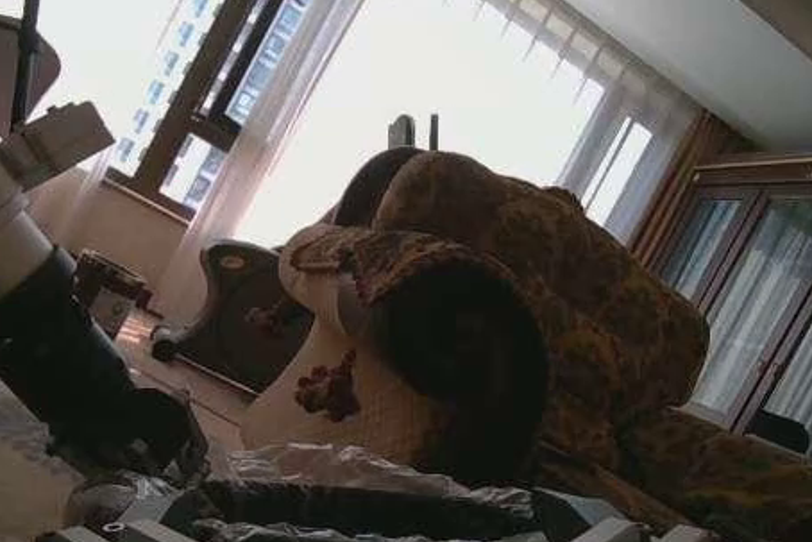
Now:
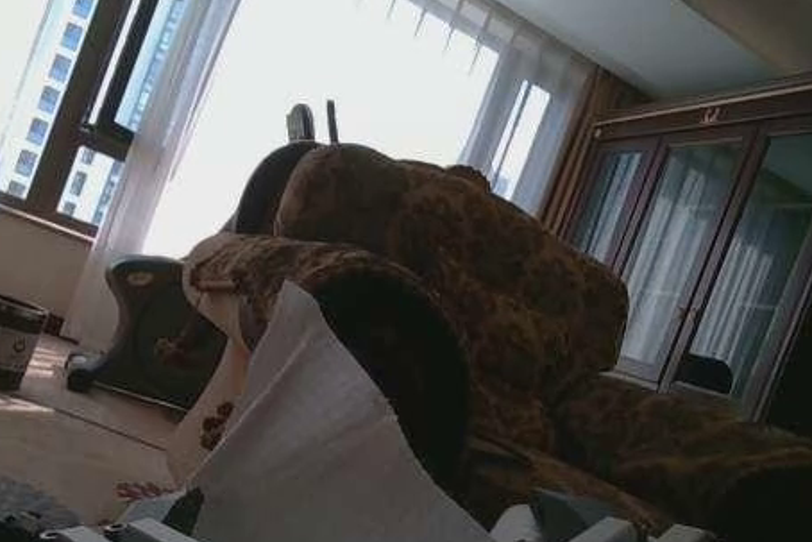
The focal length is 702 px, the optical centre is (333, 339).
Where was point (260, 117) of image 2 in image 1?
[362, 127]
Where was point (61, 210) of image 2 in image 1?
[163, 191]
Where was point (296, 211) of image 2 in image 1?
[396, 210]
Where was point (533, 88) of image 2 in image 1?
[635, 126]
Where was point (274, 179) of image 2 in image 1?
[377, 179]
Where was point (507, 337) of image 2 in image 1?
[583, 355]
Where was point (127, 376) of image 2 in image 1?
[207, 354]
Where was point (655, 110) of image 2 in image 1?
[759, 159]
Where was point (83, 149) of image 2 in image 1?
[191, 137]
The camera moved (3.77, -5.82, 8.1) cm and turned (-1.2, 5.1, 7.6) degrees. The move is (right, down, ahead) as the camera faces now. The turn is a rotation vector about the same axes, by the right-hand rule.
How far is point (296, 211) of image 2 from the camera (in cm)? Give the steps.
Same point in image 1: (396, 210)
Lens distortion: small
Corrected for the turn = (396, 210) rotated by (1.2, -5.1, -7.6) degrees = (315, 192)
Disparity in x = 315 − 296 = 19 px
Pixels from centre = 315 − 333 = -18 px
Depth = (focal length × move right − pixels from centre × move ahead) ÷ disparity = (702 × 3.77 − (-18) × 8.1) ÷ 19 = (2646.54 − (-145.8)) ÷ 19 = 2792.34 ÷ 19 = 147.0 cm
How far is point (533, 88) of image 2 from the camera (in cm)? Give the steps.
Same point in image 1: (635, 126)
Lens distortion: small
Corrected for the turn = (635, 126) rotated by (1.2, -5.1, -7.6) degrees = (535, 84)
Disparity in y = 84 − 88 = -4 px, too small to triangulate
Depth by eye ≈ 367.7 cm
